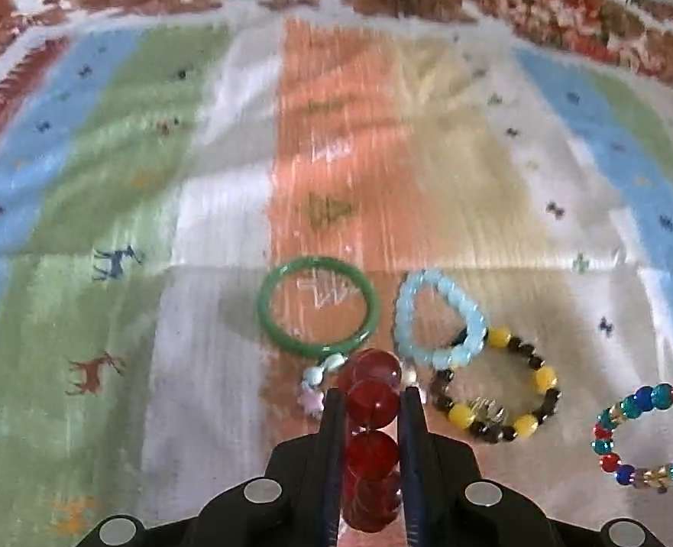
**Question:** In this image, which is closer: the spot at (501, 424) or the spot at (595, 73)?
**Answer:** The spot at (501, 424).

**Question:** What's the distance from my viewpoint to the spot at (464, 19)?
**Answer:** 62.5 cm.

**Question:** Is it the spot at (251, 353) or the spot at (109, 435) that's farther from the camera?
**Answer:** The spot at (251, 353).

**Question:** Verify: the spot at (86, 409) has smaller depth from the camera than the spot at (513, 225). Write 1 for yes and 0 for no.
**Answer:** 1

